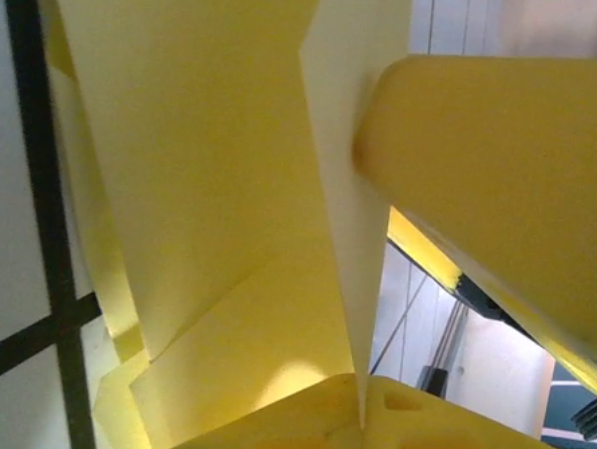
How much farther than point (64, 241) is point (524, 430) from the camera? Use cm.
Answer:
59.0 centimetres.
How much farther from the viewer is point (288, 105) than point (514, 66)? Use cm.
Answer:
3.5 centimetres.
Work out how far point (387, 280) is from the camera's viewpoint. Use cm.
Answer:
22.4 centimetres.
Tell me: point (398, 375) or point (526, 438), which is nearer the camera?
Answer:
Point (526, 438).
